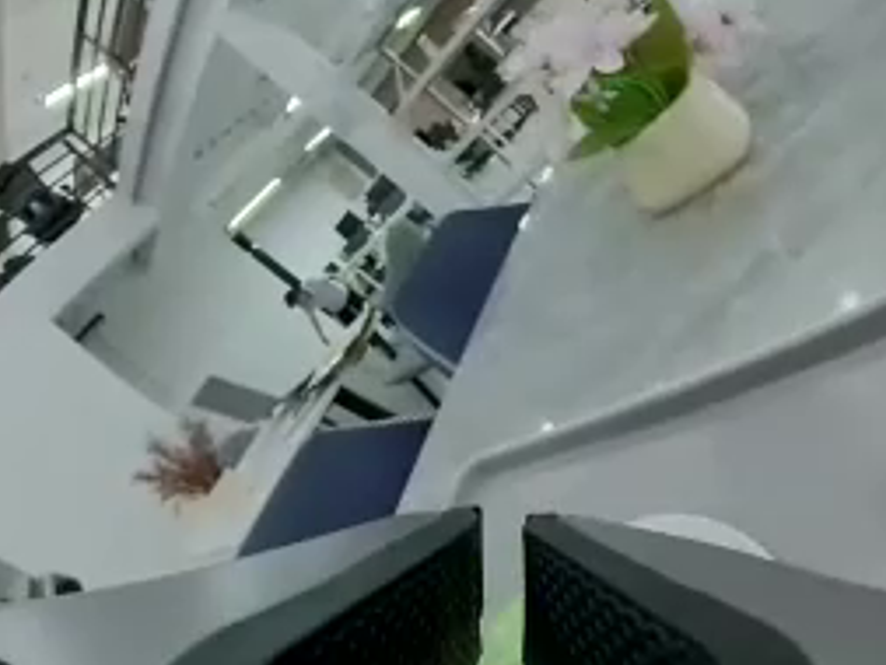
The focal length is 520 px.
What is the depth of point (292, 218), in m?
5.180
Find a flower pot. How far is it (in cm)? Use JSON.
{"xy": [702, 134], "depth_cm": 41.8}
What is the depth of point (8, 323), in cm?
210.7
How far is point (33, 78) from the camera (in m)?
4.088
